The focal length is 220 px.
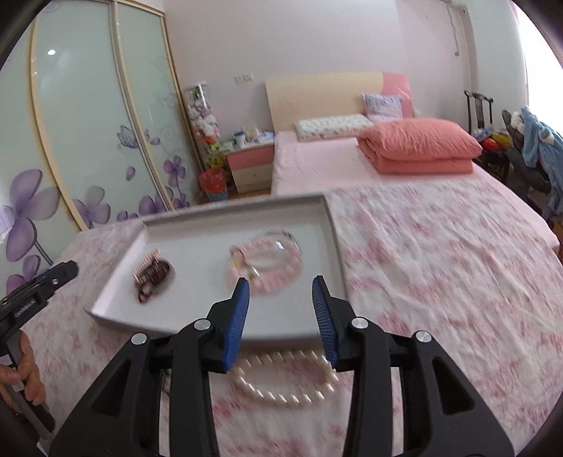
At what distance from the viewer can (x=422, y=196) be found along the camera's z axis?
31.1 centimetres

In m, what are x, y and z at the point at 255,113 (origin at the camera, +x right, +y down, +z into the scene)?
(-0.258, -1.149, 1.940)

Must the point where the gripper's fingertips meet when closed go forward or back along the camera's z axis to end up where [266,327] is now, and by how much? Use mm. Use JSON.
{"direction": "forward", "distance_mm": 58}

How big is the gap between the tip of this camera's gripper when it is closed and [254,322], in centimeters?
8.8

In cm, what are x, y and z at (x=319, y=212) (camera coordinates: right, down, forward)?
(5.4, -2.2, 30.1)

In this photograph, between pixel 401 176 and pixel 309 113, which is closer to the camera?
pixel 401 176

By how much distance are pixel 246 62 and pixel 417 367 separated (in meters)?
2.305

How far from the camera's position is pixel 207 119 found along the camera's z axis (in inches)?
70.93

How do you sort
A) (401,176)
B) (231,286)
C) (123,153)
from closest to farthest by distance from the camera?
1. (231,286)
2. (401,176)
3. (123,153)

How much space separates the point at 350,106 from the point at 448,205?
1.937m

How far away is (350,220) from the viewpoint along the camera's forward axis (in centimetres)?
29.4

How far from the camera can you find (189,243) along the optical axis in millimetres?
314

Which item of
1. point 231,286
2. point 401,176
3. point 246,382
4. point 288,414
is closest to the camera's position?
point 288,414

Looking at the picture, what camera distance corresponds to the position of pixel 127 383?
0.041 m

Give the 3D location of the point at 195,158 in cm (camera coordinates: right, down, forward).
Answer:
(-91.3, -74.8, 211.5)

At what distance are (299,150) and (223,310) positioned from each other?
5.046 feet

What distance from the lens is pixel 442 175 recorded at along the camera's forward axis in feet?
2.990

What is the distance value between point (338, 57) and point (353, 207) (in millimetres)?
2087

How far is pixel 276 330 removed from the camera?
18.3 cm

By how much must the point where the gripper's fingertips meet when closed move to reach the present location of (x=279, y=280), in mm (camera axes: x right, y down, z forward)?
(-3, 18, 97)

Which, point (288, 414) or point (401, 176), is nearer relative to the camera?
point (288, 414)

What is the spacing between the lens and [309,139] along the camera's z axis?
5.282ft

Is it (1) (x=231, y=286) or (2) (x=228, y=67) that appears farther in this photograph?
(2) (x=228, y=67)

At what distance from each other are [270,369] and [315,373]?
38mm

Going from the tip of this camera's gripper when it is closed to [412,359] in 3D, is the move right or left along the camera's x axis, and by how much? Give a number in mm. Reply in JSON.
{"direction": "right", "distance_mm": 47}

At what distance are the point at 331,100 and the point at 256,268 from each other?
80.75 inches

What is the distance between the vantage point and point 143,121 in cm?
126.1
